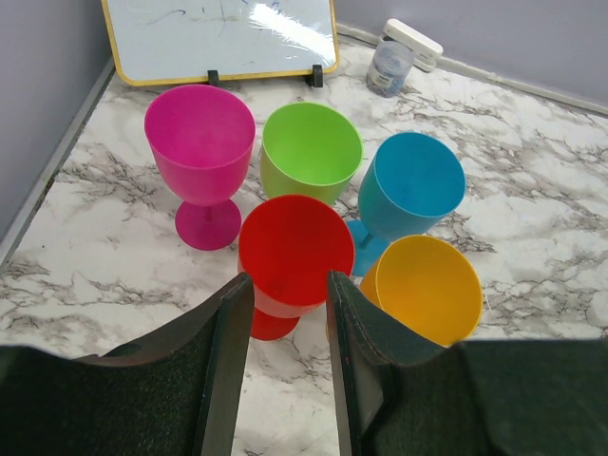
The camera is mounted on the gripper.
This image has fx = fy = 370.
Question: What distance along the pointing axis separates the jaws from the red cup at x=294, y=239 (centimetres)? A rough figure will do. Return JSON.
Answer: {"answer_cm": 10}

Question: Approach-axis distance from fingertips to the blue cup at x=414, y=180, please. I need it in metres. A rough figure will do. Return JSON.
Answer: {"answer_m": 0.19}

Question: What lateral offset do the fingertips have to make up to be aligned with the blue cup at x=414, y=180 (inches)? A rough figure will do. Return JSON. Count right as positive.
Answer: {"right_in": 5}

